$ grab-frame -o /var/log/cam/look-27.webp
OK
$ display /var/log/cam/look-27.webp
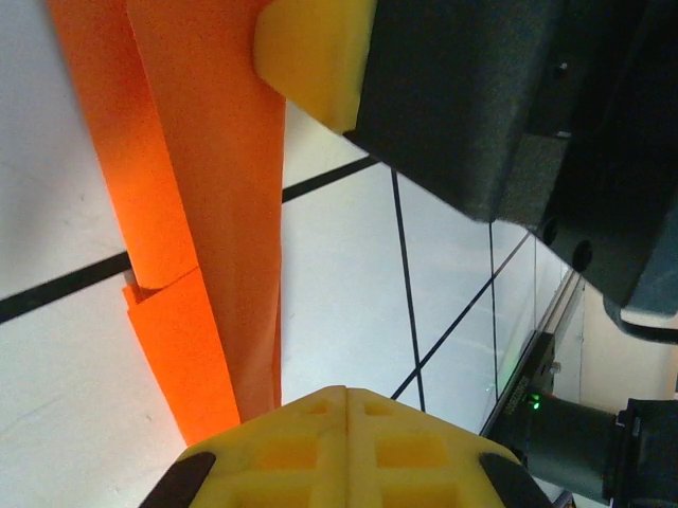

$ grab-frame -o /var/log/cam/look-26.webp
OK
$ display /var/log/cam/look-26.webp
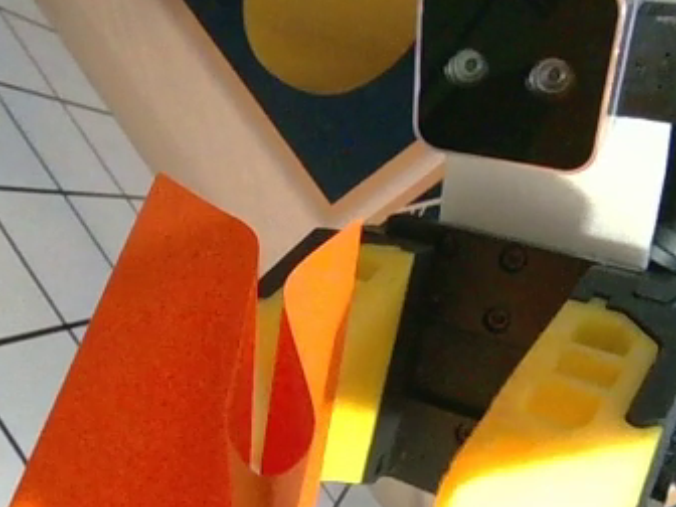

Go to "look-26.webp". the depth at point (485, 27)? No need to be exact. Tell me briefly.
Depth: 0.18 meters.

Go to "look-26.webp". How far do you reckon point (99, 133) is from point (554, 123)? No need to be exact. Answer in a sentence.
I get 0.57 meters.

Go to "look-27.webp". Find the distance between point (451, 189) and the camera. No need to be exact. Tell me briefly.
Approximately 0.08 meters.

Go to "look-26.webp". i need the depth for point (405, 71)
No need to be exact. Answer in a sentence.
The camera is 0.76 meters from point (405, 71).

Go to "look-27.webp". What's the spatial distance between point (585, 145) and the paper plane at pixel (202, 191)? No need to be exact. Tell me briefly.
roughly 0.08 meters

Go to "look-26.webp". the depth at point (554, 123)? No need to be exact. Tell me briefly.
Roughly 0.18 meters.

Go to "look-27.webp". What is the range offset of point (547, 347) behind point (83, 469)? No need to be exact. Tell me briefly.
Looks like 0.29 meters.

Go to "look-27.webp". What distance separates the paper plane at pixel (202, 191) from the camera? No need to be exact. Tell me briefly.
About 0.10 meters.

